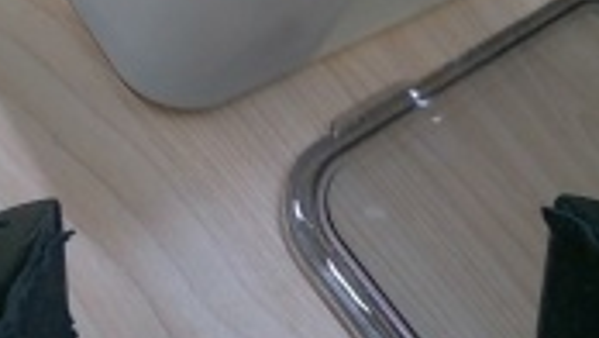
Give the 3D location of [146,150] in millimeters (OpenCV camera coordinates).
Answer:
(-48, -6, 230)

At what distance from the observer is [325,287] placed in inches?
8.94

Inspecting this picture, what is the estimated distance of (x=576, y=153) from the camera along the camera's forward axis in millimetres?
288

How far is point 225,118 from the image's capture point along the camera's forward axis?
244mm

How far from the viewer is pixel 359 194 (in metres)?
0.244

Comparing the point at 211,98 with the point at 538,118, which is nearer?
the point at 211,98

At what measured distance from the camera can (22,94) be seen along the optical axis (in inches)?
8.82

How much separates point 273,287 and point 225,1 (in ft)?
0.283

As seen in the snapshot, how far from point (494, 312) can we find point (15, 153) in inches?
6.17

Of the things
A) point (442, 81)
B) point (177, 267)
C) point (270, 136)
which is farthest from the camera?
point (442, 81)

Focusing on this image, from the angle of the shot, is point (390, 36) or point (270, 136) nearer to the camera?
point (270, 136)

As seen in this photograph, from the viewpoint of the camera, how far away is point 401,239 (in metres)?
0.244

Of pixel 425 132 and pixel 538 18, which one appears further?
pixel 538 18

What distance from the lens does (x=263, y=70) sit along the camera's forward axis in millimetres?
229

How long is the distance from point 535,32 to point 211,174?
15.3 centimetres

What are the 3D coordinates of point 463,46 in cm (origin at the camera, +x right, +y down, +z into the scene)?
(6.2, -4.7, 29.6)

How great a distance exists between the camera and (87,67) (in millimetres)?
236

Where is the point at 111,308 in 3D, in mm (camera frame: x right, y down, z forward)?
(-52, 39, 204)

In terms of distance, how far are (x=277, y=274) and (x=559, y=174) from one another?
11.9 cm

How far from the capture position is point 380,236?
24.1cm

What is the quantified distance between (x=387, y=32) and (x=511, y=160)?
0.065 metres

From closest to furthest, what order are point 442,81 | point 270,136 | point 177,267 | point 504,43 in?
1. point 177,267
2. point 270,136
3. point 442,81
4. point 504,43

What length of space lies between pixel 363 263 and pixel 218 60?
77mm
